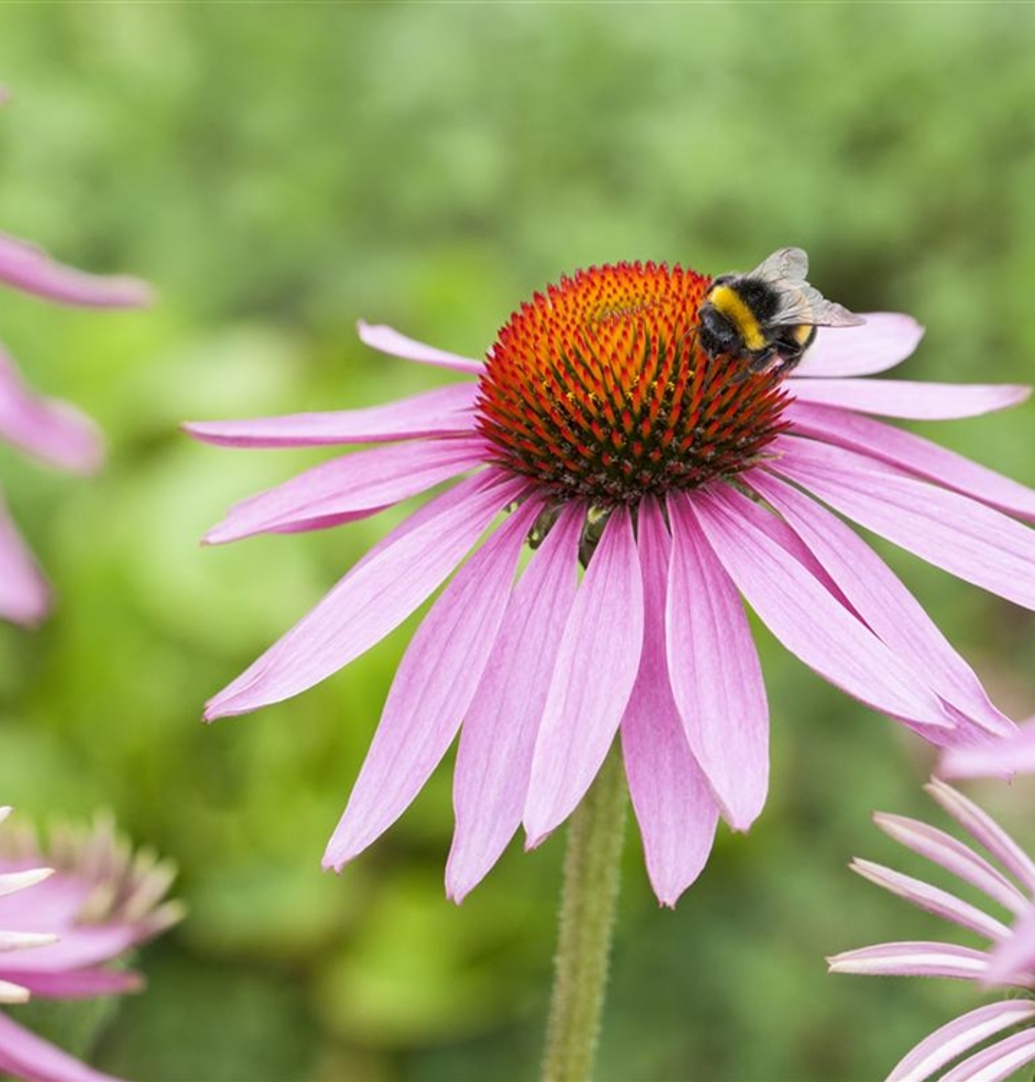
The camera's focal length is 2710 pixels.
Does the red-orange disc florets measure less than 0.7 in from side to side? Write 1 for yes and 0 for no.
0

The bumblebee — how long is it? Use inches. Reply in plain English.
The physical length of the bumblebee comes to roughly 0.7 in.

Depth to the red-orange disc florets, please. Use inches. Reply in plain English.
The red-orange disc florets has a depth from the camera of 10.8 in.

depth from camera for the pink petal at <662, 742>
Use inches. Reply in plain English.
The z-distance from the camera to the pink petal at <662, 742> is 9.5 in.

